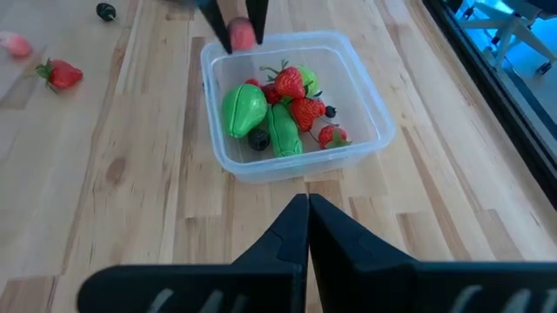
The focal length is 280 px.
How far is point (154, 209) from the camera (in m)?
0.28
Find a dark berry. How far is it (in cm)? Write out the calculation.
Pixel: (258, 136)
Edge pixels: (258, 129), (258, 150)
Span in the image = 150 - 129 = 21 px
Real span ≈ 2.4 cm
Distance = focal length * real span / span in the image = 280 * 2.4 / 21 = 32.0 cm
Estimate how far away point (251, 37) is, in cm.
26.1
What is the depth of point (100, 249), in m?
0.26
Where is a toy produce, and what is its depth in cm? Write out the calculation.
Pixel: (244, 103)
Edge pixels: (228, 92), (256, 125)
Span in the image = sqrt((256 - 228)^2 + (125 - 92)^2) = 43 px
Real span ≈ 4.7 cm
Distance = focal length * real span / span in the image = 280 * 4.7 / 43 = 30.6 cm
